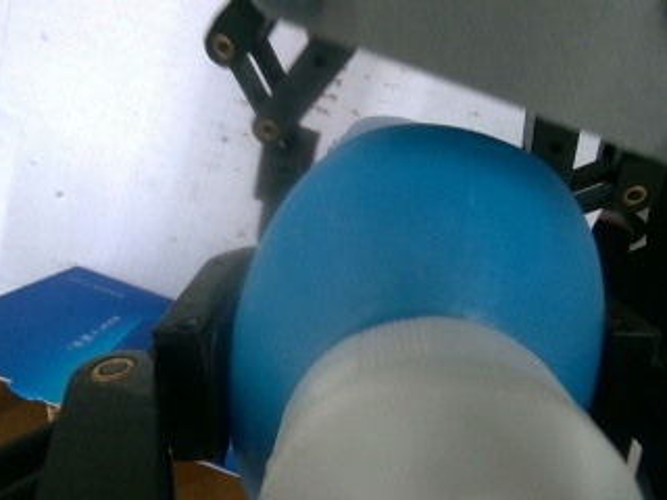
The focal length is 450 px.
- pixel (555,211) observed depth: 3 in
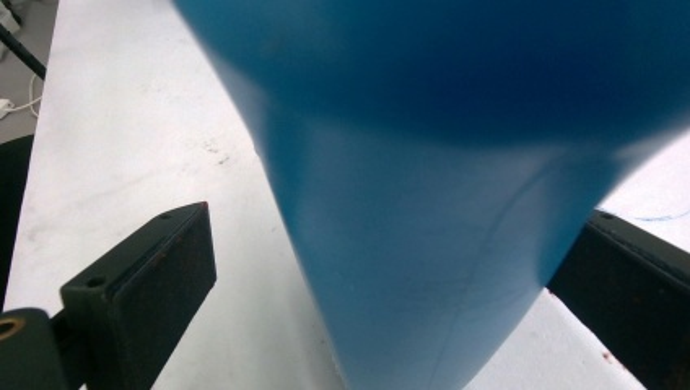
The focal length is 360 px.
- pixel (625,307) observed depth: 3 in
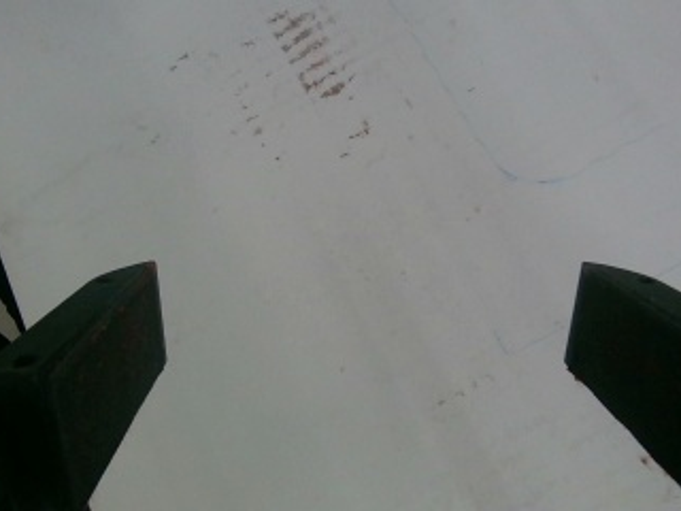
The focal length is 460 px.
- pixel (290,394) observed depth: 10 in
